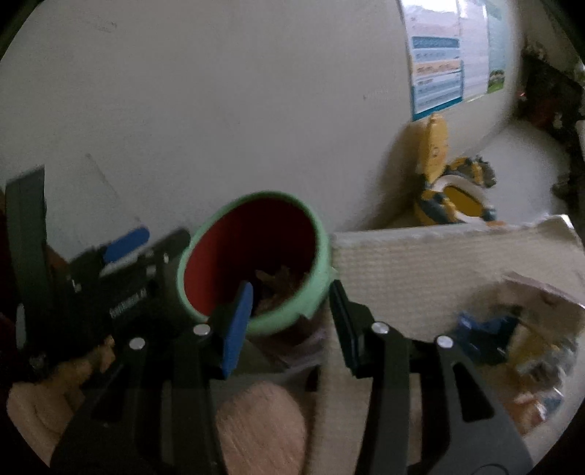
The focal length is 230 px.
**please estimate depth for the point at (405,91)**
49.4 centimeters

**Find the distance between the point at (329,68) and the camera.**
38.1 centimeters

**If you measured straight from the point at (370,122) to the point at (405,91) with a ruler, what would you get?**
16.5 centimeters

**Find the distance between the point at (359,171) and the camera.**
61.4 centimeters

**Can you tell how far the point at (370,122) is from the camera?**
51.9 centimeters

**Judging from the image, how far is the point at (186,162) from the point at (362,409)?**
47.6 centimeters

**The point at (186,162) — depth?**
38.5 centimeters

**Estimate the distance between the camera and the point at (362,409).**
17.6 centimeters

